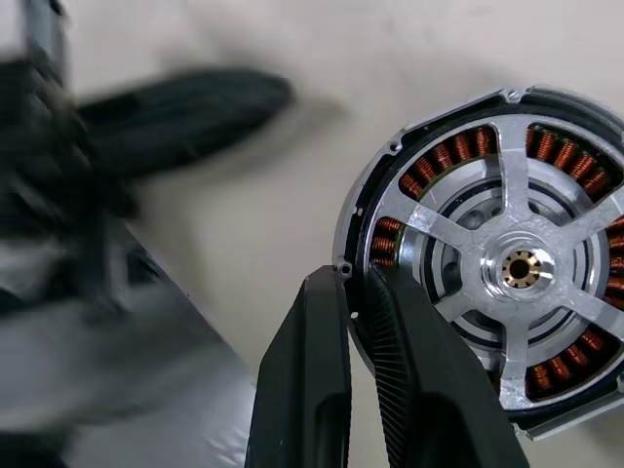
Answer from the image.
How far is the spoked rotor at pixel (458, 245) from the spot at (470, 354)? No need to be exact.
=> 3 cm.
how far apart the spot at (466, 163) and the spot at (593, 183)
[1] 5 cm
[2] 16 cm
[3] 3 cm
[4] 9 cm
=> [3]
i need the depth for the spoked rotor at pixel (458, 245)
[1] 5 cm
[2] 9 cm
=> [2]
